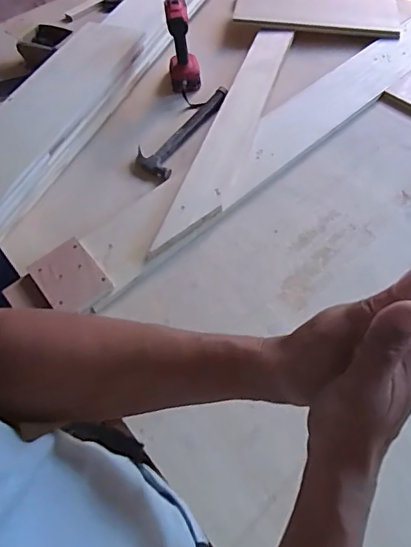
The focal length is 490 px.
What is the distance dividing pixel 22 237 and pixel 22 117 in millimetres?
287

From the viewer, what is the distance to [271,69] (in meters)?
1.183

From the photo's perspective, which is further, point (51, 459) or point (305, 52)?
point (305, 52)

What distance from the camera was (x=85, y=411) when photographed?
431 millimetres

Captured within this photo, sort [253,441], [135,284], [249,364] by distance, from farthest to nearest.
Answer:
[135,284], [253,441], [249,364]

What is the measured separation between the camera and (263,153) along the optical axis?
3.391ft

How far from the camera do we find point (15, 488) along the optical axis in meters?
0.327

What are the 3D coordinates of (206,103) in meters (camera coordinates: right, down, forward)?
(0.004, -0.433, 1.148)

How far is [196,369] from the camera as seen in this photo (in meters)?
0.391

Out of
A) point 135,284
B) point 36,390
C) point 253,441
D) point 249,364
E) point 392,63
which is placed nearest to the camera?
point 249,364

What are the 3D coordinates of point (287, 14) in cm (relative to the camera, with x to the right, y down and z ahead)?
(24.1, -76.1, 127.1)

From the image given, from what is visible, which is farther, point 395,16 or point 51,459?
point 395,16

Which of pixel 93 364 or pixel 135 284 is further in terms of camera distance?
pixel 135 284

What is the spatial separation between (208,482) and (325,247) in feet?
1.425

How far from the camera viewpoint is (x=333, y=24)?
1228mm

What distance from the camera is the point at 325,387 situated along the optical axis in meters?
0.336

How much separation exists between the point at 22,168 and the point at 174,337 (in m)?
0.742

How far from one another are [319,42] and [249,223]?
63.7 centimetres

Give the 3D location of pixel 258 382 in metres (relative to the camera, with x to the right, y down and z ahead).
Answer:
(0.041, 0.072, 0.372)

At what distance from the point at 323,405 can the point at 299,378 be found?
2.3 cm

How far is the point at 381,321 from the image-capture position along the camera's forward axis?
30.2cm

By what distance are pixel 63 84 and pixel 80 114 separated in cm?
9.5

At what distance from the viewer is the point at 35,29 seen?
126.2cm
